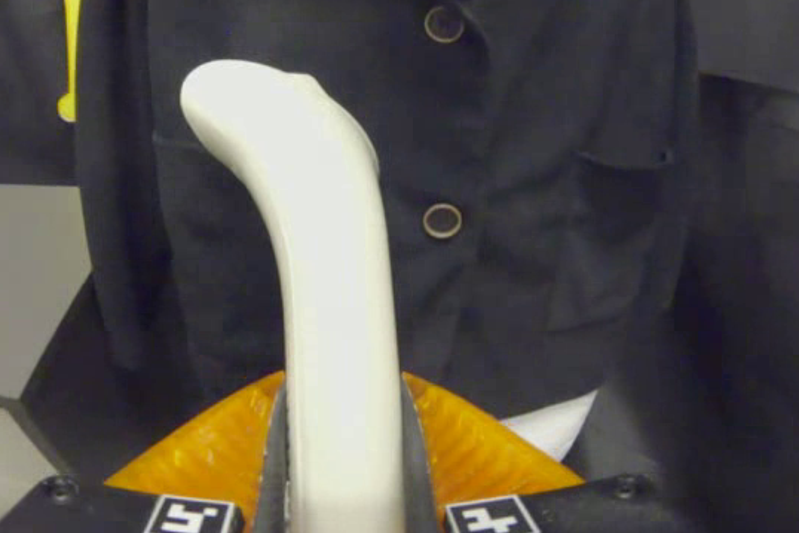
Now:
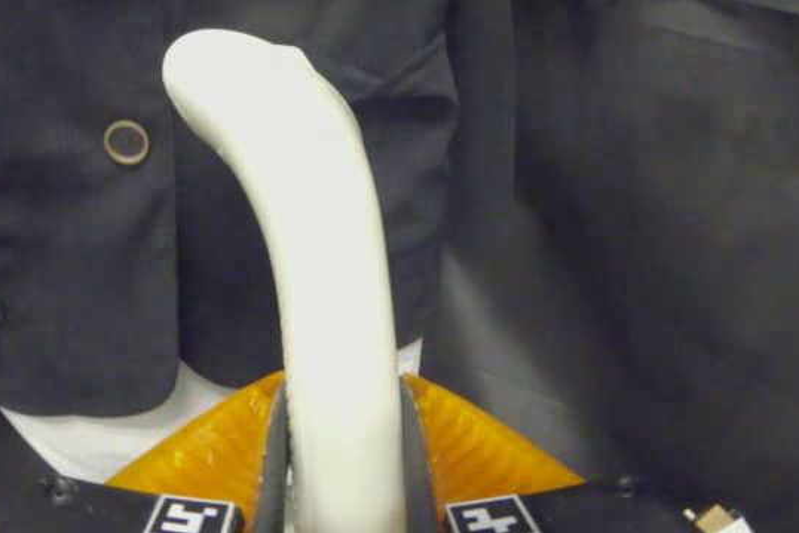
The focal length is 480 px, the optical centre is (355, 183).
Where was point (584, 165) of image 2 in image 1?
[723, 246]
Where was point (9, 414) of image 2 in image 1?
hidden
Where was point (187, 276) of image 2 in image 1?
[456, 331]
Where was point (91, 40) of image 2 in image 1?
[428, 133]
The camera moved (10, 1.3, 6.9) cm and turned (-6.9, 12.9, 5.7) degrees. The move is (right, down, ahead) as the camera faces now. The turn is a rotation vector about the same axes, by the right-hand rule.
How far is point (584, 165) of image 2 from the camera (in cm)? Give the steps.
Match in image 1: (723, 246)
Lens distortion: too large to triangulate
Depth by eye: about 52.5 cm
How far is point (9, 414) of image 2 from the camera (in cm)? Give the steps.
Match in image 1: hidden, so can't triangulate
Depth by eye: about 22.3 cm
